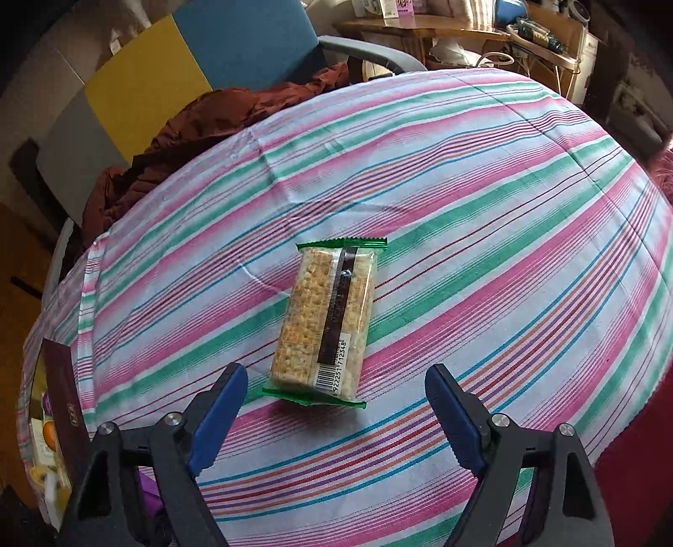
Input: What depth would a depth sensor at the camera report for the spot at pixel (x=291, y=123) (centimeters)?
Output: around 27.7 cm
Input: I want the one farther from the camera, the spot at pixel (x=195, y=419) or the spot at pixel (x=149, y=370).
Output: the spot at pixel (x=149, y=370)
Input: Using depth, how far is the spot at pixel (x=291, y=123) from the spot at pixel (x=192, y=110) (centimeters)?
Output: around 26.0 cm
